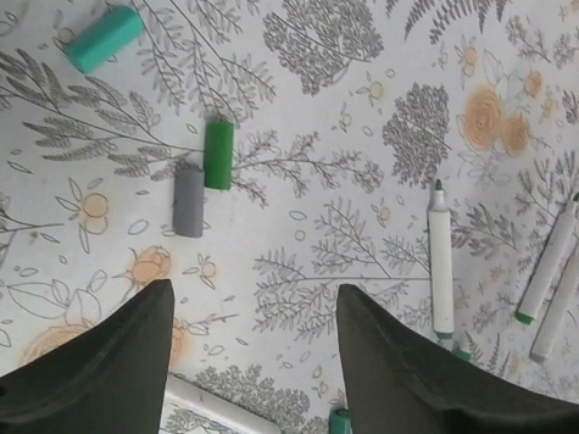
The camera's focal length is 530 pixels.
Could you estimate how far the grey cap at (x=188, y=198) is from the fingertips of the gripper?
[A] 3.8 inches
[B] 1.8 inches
[A] 3.8 inches
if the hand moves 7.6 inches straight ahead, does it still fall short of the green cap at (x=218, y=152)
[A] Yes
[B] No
[B] No
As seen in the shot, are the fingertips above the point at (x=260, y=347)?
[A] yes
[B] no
[A] yes
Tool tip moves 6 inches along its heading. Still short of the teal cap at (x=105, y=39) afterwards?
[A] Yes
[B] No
[B] No
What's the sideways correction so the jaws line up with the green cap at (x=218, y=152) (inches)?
Left 0.8 inches.
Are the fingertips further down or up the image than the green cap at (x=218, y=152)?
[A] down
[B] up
[A] down
